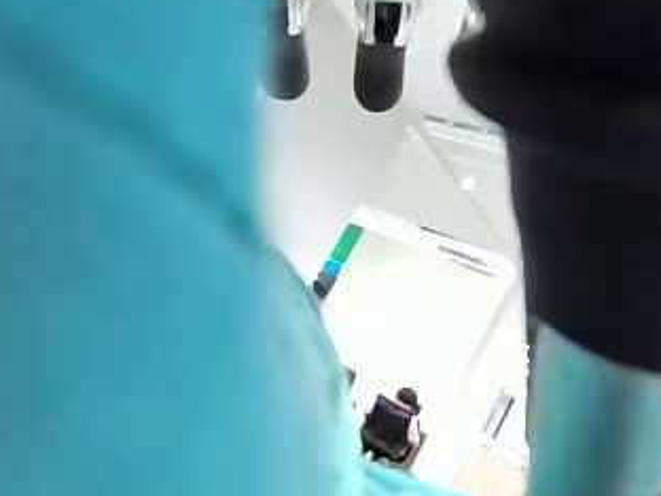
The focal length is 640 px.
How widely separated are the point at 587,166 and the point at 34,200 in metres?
0.043

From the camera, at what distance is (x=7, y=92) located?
0.043 m

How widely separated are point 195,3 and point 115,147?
0.012 m

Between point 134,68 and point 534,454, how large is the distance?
0.196 feet

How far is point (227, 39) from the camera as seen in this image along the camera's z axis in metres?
0.050

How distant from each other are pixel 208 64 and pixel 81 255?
0.67 inches

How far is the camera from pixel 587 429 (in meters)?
0.067

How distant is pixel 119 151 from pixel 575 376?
0.168 ft

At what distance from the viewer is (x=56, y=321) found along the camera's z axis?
0.147ft

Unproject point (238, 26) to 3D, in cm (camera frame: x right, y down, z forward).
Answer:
(-0.7, -1.8, 5.1)

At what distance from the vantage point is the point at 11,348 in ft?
0.144

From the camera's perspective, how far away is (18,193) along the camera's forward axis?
4.3cm

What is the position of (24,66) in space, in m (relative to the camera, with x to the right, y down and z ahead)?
(-0.020, -0.012, 0.043)

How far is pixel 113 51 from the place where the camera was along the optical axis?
0.044 metres

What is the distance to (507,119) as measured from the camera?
59 millimetres

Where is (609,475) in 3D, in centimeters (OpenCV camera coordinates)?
(2.9, 2.4, 6.7)

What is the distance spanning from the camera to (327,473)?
62mm

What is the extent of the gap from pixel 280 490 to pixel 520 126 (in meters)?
0.039
